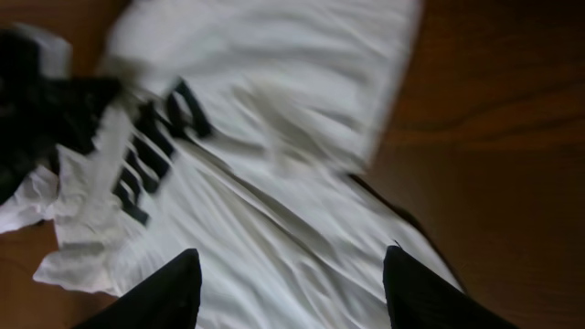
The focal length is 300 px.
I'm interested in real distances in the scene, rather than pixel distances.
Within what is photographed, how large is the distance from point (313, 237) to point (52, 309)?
0.56 meters

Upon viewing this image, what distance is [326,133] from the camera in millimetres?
288

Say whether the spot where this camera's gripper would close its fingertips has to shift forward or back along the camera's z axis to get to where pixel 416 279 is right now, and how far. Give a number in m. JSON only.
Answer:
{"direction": "back", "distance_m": 0.023}

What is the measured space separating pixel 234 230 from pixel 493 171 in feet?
0.87

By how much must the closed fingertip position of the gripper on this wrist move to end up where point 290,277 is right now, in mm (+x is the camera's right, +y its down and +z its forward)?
(1, 91, 232)

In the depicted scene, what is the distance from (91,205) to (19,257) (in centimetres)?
26.9

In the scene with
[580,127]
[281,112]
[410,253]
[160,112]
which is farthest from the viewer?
[160,112]

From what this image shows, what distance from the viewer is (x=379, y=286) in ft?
0.94

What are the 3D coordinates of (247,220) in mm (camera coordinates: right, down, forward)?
(-49, 66, 340)

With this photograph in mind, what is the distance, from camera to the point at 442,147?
0.25 m

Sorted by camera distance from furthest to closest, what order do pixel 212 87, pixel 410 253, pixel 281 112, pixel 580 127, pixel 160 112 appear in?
pixel 160 112, pixel 212 87, pixel 281 112, pixel 410 253, pixel 580 127

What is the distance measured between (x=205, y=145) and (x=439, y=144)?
0.809 feet

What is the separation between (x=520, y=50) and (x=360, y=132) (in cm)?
13.3

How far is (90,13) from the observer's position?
1.302 feet

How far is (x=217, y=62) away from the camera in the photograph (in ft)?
1.07

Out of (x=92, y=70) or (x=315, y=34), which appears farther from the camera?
(x=92, y=70)

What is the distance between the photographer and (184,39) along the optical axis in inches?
13.41

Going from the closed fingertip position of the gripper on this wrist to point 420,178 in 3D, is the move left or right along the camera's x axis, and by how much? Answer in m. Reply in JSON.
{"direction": "right", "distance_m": 0.115}

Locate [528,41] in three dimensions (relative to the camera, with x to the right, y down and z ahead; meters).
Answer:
(0.176, -0.090, 0.217)

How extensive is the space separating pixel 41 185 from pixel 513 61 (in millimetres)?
611

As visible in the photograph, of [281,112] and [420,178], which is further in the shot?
[281,112]

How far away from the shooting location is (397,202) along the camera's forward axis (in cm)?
27.1

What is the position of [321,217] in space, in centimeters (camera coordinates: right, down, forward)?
(3.2, 5.5, 30.2)

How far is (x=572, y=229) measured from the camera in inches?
8.72

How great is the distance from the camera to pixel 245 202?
337 millimetres

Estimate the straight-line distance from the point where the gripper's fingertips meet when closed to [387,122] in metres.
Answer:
0.20
